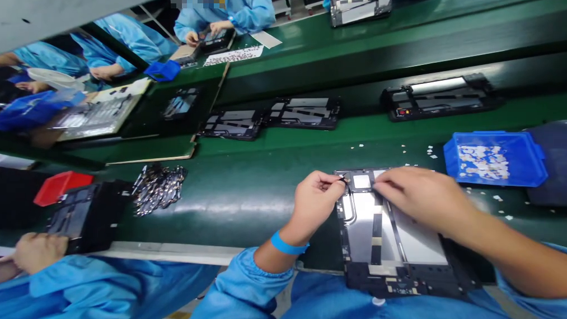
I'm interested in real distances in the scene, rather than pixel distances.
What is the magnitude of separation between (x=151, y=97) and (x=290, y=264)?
1119mm

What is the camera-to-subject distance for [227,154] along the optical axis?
1.988 ft

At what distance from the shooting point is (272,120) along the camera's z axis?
58.9cm

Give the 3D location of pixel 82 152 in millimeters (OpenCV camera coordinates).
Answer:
(-877, -42, 892)

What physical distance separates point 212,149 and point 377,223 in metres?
0.565

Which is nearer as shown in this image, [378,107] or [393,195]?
[393,195]

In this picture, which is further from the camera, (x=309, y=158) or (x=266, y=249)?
(x=309, y=158)

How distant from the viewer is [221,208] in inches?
20.14

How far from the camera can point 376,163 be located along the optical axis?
0.423m

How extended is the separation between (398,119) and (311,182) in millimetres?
365

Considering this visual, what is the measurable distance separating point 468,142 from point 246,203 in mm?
577

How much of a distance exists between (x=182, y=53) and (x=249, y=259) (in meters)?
1.341

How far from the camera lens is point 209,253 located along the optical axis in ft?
1.549

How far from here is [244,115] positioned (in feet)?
2.150

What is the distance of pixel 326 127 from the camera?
514 mm

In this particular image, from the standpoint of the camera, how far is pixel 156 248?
0.527 meters

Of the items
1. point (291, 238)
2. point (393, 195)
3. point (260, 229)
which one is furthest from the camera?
point (260, 229)

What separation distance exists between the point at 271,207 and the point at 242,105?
1.614 ft

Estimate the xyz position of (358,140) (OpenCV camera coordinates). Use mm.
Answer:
(208, -68, 473)

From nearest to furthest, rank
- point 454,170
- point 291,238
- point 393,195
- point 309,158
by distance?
point 393,195
point 291,238
point 454,170
point 309,158

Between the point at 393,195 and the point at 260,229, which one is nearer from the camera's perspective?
the point at 393,195

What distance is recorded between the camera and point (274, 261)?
0.289m

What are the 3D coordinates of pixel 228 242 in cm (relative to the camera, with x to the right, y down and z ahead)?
(-13.7, 27.8, 46.3)
